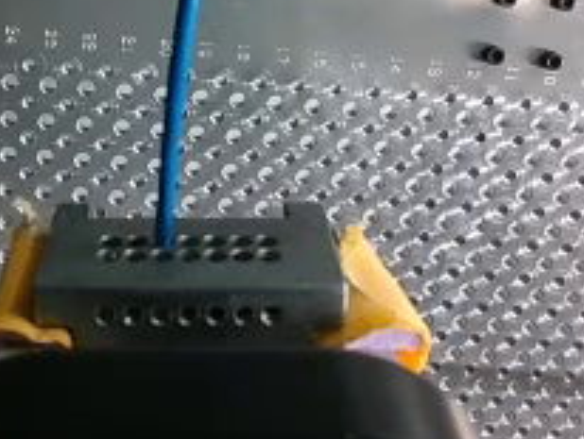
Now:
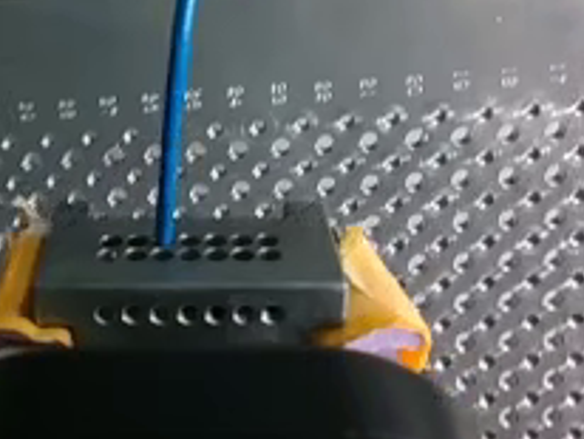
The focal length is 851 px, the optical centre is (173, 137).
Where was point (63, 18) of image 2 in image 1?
out of view
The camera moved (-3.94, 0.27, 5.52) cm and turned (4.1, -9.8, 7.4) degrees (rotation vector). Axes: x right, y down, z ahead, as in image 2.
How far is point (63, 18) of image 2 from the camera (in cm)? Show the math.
Match in image 1: out of view, so can't triangulate
Depth ≈ 39.3 cm
